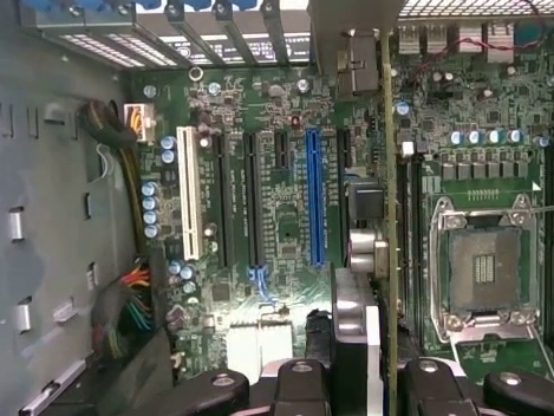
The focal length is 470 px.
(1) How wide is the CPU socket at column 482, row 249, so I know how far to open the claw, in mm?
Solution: 76 millimetres
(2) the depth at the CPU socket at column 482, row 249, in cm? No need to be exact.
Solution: 32 centimetres
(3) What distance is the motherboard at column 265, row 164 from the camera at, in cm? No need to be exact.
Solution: 31 centimetres
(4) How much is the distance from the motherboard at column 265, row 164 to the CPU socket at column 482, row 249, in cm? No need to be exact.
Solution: 16 centimetres
